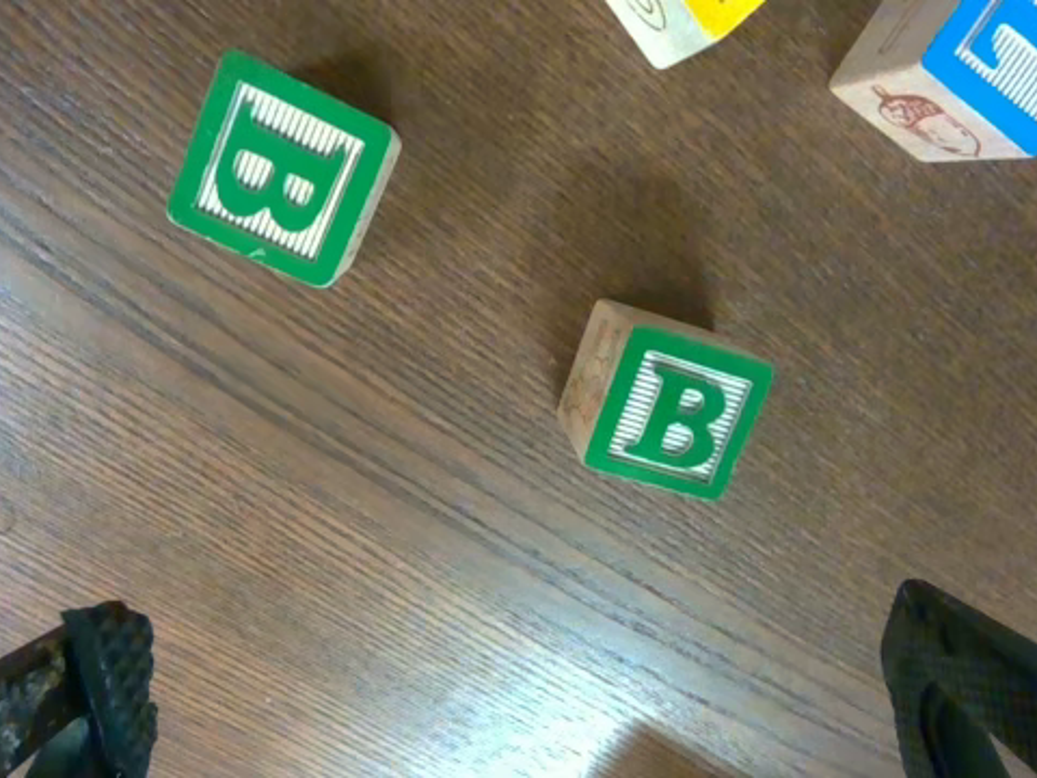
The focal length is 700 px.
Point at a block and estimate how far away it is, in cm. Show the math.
Location: (290, 154)
Edge pixels: (195, 133), (372, 214)
Apparent span = √((372 - 195)² + (214 - 133)²) = 195 px
Real span ≈ 3.1 cm
Depth = focal length · real span / apparent span = 700 · 3.1 / 195 = 11.1 cm
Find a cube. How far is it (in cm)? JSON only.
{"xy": [966, 74], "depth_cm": 12.1}
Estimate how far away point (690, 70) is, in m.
0.146
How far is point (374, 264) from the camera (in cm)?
15.2
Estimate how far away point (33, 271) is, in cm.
14.7
